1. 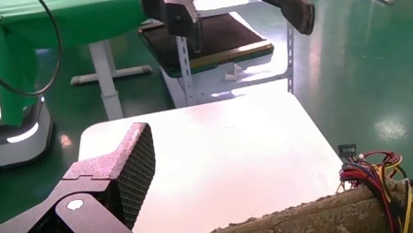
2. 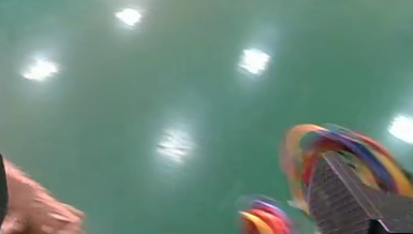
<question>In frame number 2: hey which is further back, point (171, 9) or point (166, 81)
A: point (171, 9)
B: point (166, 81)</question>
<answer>A</answer>
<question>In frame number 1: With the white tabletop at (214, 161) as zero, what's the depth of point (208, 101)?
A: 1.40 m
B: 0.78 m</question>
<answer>B</answer>
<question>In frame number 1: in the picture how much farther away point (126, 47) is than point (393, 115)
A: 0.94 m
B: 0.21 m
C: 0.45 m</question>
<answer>A</answer>
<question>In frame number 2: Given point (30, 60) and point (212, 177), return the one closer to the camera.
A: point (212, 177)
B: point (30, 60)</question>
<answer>A</answer>
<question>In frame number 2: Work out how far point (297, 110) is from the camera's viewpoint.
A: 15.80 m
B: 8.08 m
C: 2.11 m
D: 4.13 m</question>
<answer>C</answer>
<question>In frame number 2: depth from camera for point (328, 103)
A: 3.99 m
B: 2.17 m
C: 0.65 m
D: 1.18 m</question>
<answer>B</answer>
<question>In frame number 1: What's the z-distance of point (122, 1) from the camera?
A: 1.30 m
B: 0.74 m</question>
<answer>A</answer>
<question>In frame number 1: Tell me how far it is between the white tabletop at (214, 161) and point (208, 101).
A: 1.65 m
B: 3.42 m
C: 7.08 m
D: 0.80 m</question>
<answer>D</answer>
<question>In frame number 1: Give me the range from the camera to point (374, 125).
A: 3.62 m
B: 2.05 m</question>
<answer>B</answer>
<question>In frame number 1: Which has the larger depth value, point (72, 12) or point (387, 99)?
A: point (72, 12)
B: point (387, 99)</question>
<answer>B</answer>
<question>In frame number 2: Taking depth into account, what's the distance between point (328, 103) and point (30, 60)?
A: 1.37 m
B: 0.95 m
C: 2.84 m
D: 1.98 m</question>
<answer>A</answer>
